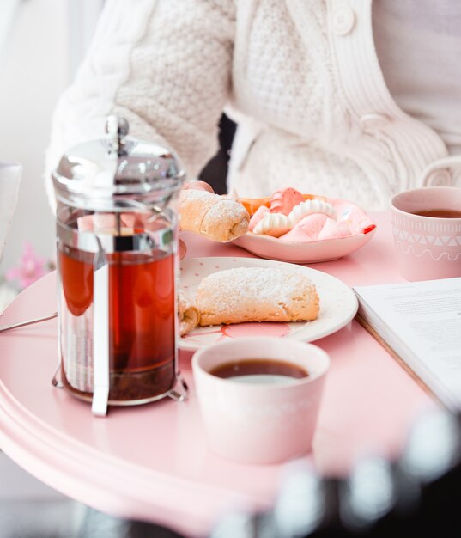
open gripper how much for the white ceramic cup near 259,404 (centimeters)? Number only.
8.8
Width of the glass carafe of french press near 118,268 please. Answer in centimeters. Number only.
8.6
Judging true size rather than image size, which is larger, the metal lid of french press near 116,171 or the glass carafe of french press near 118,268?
glass carafe of french press
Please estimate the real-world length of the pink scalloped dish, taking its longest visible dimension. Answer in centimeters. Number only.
14.2
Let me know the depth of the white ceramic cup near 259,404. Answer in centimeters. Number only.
81.8
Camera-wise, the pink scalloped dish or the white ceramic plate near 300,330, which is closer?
white ceramic plate
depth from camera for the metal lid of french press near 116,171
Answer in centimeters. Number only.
85.0
